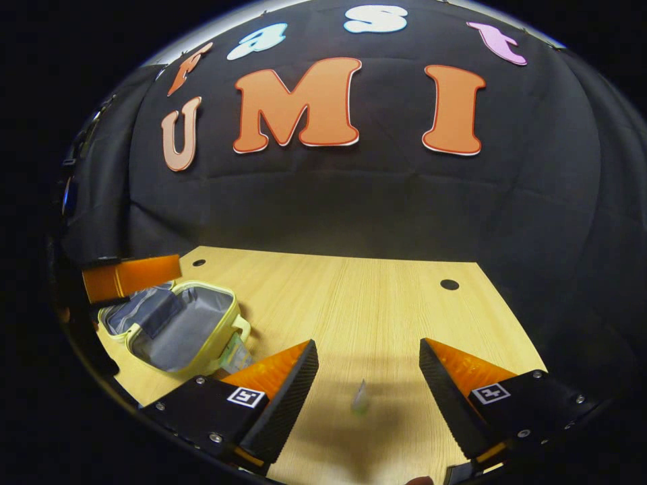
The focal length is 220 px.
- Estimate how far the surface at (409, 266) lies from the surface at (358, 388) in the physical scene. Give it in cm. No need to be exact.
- 44 cm.
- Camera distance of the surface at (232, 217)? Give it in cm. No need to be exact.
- 71 cm.
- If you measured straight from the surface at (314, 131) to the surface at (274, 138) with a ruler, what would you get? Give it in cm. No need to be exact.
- 11 cm.
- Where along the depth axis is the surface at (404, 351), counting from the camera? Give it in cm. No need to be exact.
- 32 cm.
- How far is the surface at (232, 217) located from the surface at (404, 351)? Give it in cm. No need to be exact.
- 68 cm.
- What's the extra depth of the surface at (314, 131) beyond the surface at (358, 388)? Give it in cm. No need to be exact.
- 22 cm.
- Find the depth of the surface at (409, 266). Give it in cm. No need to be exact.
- 61 cm.
